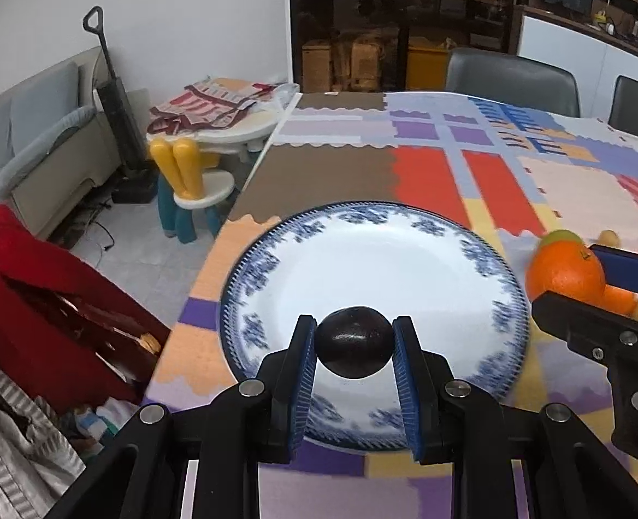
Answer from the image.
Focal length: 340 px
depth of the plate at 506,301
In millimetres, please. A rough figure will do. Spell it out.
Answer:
Two hundred fifteen millimetres
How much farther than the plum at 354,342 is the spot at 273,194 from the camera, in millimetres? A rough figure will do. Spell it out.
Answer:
Two hundred forty millimetres
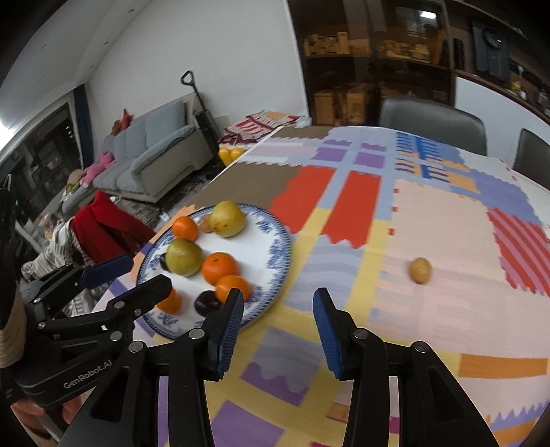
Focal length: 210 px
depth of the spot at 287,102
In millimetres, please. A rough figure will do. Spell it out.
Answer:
One thousand three hundred seventy-nine millimetres
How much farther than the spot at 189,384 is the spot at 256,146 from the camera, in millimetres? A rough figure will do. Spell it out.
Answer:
Four hundred seventy-four millimetres
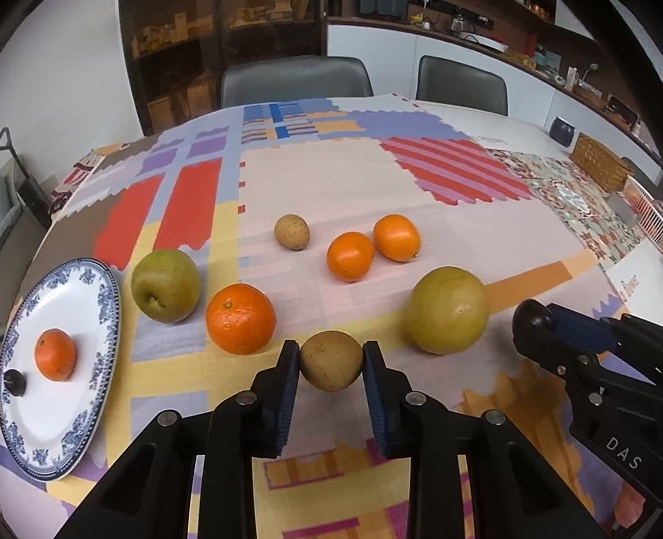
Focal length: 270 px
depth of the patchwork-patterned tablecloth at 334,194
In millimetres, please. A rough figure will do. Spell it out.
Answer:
Two hundred fifty-three millimetres
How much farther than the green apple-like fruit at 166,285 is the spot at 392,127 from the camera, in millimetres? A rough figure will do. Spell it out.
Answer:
Two hundred sixty-three millimetres
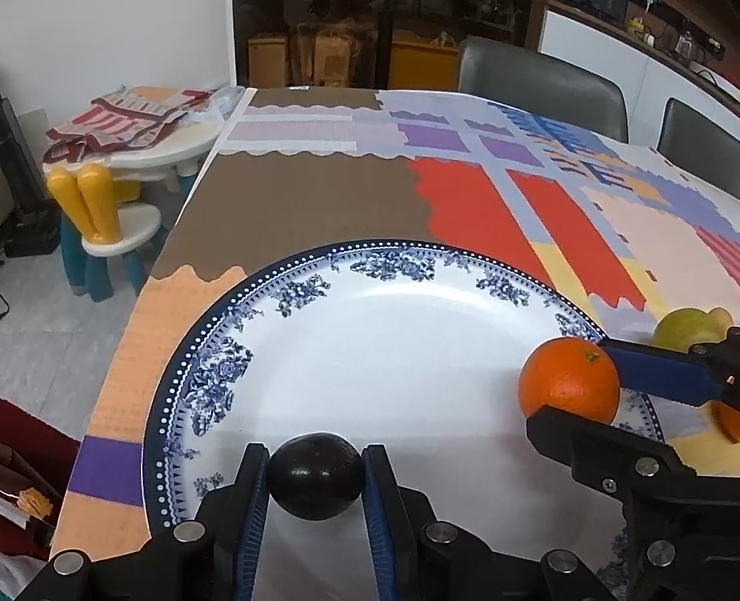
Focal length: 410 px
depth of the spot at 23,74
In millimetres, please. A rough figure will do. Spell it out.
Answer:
Nine hundred ninety-eight millimetres
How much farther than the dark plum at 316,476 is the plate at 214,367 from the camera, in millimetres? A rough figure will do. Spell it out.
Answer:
Forty-nine millimetres
